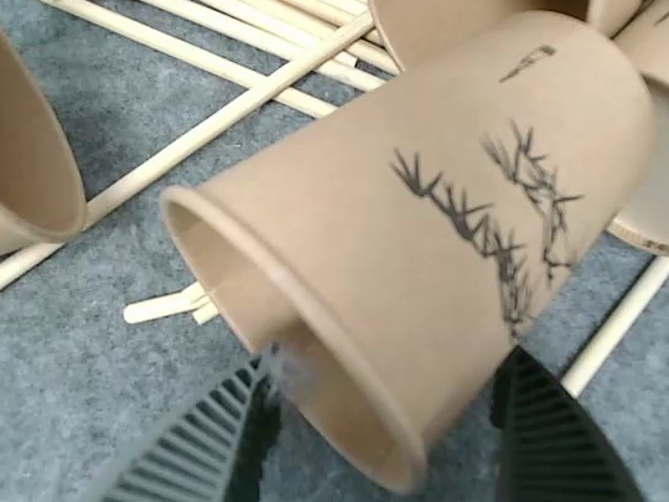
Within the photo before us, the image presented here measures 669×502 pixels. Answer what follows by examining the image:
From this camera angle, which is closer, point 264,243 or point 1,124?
point 264,243

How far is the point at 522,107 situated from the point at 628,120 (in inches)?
1.05

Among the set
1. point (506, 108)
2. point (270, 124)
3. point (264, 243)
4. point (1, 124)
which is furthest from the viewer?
point (270, 124)

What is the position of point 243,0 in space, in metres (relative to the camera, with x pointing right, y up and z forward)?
(-0.030, 0.082, 0.187)

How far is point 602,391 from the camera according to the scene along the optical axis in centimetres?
16.1

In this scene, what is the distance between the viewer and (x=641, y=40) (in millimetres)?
130

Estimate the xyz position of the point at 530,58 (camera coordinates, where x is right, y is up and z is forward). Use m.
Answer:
(0.039, 0.039, 0.115)

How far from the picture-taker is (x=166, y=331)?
0.16 meters

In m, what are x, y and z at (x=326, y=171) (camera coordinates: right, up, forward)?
(-0.001, 0.013, 0.091)

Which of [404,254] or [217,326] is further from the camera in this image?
[217,326]

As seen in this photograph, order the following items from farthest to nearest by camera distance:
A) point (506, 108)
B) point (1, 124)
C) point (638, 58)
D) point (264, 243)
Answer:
point (1, 124)
point (638, 58)
point (506, 108)
point (264, 243)

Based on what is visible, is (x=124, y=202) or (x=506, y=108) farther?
(x=124, y=202)

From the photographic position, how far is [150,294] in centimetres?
15.9

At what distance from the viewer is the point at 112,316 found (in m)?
0.16

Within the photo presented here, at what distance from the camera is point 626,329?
166mm

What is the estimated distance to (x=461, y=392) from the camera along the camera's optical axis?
0.09 meters

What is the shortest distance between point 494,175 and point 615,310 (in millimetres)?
95

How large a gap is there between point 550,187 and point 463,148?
1.9cm

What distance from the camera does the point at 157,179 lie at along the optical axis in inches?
6.71

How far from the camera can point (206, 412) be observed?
101 millimetres

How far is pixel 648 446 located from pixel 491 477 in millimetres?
47

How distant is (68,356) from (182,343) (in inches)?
1.22
